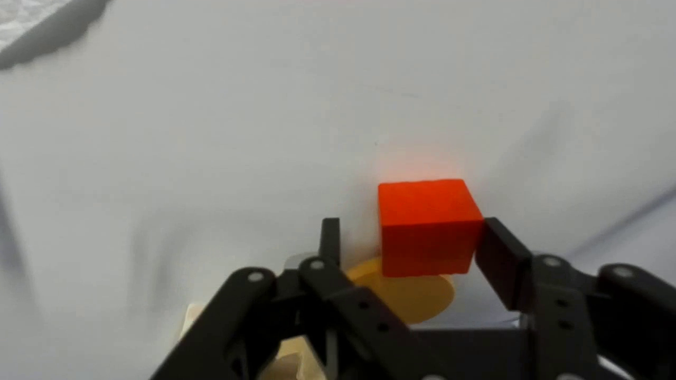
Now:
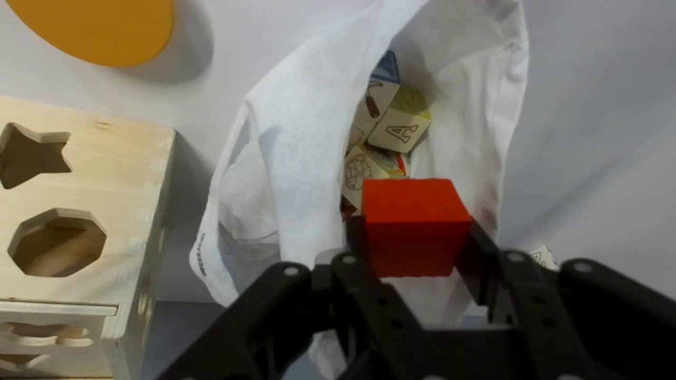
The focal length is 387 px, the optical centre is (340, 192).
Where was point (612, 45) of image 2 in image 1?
out of view
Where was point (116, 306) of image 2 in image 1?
out of view
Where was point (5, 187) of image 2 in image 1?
out of view
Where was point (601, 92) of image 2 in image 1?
out of view
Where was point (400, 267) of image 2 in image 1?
moved
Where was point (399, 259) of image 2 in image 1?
moved
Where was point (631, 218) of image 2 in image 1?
out of view
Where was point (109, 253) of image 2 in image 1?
out of view
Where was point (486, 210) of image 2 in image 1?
moved
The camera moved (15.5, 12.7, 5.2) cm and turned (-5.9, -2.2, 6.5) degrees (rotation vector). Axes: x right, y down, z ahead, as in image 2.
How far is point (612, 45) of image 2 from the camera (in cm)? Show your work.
Match in image 1: out of view, so can't triangulate
Estimated depth ≈ 23.6 cm
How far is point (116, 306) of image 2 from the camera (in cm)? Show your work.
Match in image 1: out of view, so can't triangulate
Estimated depth ≈ 18.8 cm
